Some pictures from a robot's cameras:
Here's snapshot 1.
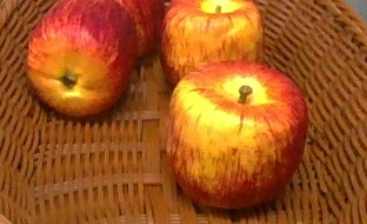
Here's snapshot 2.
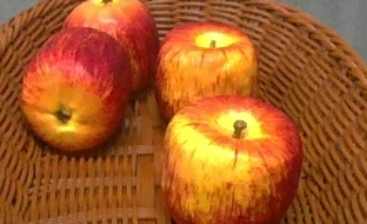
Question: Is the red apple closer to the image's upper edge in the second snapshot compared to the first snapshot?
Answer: No

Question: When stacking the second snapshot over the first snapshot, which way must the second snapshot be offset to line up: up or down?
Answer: Up

